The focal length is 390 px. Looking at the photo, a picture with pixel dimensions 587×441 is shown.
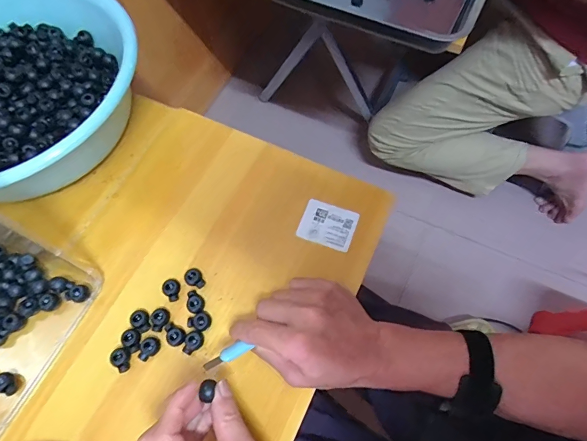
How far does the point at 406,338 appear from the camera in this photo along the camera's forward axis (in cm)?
36.3

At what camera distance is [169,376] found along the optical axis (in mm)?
371

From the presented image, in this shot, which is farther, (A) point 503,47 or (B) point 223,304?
(A) point 503,47

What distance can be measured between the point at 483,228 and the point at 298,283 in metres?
0.682

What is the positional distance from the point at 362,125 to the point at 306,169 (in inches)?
26.22

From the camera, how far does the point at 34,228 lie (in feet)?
1.438

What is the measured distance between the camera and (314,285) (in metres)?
0.363

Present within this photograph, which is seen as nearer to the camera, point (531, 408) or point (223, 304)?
point (531, 408)

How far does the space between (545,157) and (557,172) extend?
0.039 m

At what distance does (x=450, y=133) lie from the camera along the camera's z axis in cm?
78.0

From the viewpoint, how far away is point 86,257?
42.4cm

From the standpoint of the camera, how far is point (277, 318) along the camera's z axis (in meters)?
0.344

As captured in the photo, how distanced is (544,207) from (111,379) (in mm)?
928

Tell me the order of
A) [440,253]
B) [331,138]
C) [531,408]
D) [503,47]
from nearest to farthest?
1. [531,408]
2. [503,47]
3. [440,253]
4. [331,138]

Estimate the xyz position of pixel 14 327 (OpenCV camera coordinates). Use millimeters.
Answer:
(-263, 101, 382)

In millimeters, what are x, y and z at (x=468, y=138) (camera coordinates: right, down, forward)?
(351, -164, 776)

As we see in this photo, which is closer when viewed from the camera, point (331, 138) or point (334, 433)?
point (334, 433)

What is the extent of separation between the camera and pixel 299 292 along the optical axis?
1.173 ft

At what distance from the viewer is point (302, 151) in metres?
1.081

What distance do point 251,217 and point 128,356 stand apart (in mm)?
179

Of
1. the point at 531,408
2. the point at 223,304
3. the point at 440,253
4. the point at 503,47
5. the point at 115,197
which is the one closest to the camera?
the point at 531,408

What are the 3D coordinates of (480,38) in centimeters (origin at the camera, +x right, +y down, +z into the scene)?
(33.7, -32.6, 69.7)

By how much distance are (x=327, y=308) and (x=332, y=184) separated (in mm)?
155
